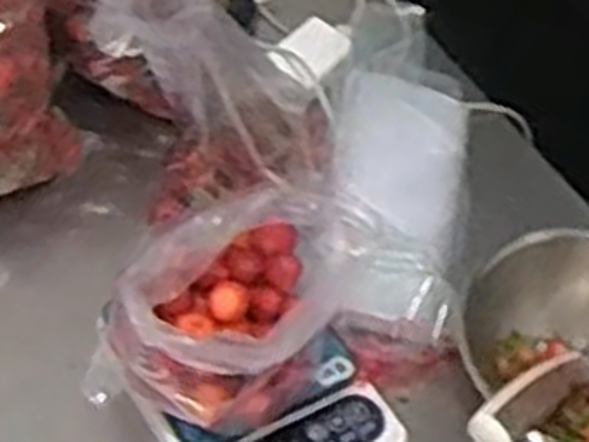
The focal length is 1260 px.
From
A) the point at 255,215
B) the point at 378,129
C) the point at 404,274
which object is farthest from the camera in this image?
the point at 378,129

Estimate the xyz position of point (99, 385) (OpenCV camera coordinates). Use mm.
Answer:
(-120, 102, 768)

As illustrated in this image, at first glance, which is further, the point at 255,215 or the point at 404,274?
the point at 404,274

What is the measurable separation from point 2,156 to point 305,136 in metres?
0.203

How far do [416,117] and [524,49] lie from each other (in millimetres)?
235

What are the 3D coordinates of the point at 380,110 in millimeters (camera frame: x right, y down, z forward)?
(60, -78, 902)

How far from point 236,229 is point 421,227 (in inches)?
7.62

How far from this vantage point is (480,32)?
1.114m

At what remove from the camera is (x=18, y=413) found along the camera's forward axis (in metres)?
0.780

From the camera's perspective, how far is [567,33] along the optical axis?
43.13 inches

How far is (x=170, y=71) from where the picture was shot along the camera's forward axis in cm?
79.7

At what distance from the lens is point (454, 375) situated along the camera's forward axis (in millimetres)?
828

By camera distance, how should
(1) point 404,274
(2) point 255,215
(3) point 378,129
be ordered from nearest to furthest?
(2) point 255,215
(1) point 404,274
(3) point 378,129

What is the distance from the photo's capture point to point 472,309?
0.816 m

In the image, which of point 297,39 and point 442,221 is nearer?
point 442,221

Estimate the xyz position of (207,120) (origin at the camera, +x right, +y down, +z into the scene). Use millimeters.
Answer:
(-59, -67, 843)

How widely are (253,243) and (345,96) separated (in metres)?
0.198

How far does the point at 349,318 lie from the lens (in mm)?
812

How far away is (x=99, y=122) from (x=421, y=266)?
10.74 inches

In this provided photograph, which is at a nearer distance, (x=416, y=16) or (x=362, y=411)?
(x=362, y=411)

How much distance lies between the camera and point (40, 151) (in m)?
0.858

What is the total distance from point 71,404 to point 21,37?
23.6cm

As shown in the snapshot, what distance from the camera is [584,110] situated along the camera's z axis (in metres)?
1.113
